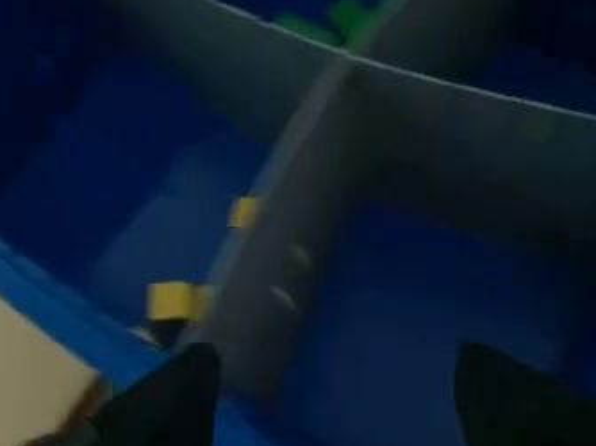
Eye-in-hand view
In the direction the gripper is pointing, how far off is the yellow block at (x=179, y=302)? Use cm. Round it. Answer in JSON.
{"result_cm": 31}
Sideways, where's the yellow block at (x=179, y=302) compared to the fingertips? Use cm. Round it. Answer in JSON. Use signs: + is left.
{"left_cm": 9}
